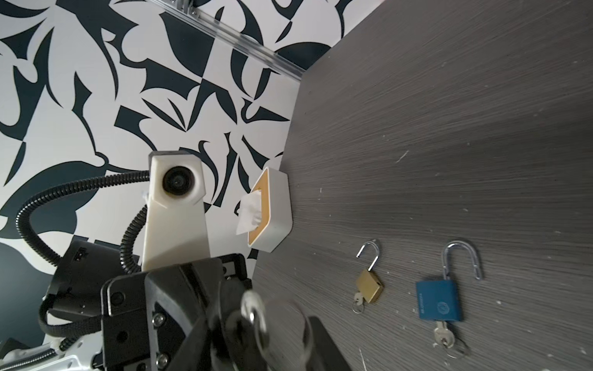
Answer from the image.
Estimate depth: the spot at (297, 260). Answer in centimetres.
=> 53.7 centimetres
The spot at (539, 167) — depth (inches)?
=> 10.1 inches
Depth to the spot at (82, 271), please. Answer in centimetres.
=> 19.7 centimetres
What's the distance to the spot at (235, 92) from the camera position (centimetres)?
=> 78.9 centimetres
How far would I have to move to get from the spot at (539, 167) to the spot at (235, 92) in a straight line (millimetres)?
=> 716 millimetres
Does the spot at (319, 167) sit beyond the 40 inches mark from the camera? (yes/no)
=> no
